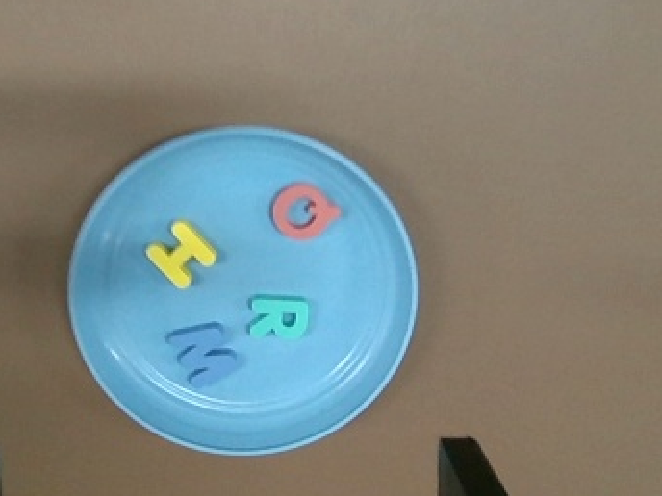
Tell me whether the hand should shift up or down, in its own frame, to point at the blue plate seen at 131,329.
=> Down.
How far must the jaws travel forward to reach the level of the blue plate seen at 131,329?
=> 27.5 centimetres.
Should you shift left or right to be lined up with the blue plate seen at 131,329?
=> Left.
